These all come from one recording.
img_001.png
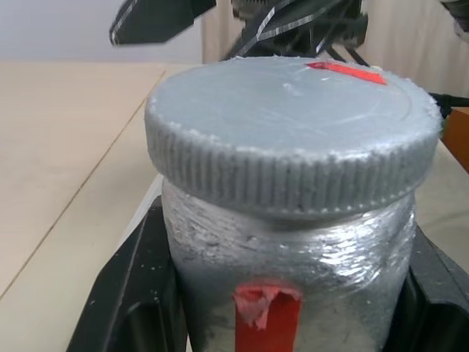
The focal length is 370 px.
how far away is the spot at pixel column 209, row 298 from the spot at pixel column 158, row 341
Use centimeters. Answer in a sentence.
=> Measured in 3D, the distance from the spot at pixel column 158, row 341 to the spot at pixel column 209, row 298 is 1.1 cm.
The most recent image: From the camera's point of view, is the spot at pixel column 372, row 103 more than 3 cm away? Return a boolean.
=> true
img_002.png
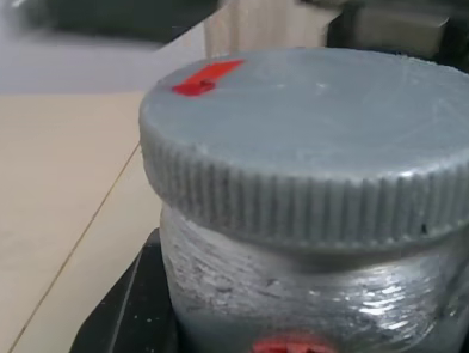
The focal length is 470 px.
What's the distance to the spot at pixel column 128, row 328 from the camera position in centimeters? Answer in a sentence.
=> From where the picture was taken, the spot at pixel column 128, row 328 is about 6.3 cm away.
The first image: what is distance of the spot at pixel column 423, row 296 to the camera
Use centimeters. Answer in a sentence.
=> The camera is separated from the spot at pixel column 423, row 296 by 6.0 cm.
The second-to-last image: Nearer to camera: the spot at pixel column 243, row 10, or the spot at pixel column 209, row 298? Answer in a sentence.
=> Between the spot at pixel column 243, row 10 and the spot at pixel column 209, row 298, the one closer to the camera is the spot at pixel column 209, row 298.
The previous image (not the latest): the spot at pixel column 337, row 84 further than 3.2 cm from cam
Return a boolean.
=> true
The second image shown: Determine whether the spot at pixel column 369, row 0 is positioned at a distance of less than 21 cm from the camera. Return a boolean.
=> true
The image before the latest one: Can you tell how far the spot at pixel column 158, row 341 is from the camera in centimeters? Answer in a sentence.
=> The depth of the spot at pixel column 158, row 341 is 6.2 cm.
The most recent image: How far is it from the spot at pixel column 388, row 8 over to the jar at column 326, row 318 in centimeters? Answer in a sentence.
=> The distance of the spot at pixel column 388, row 8 from the jar at column 326, row 318 is about 7.3 cm.
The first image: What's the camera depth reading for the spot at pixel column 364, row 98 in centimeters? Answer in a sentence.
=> The distance between the lens and the spot at pixel column 364, row 98 is 6.2 cm.
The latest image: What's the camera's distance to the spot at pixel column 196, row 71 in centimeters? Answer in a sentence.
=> Along the camera's viewing axis, the spot at pixel column 196, row 71 is 7.1 cm out.
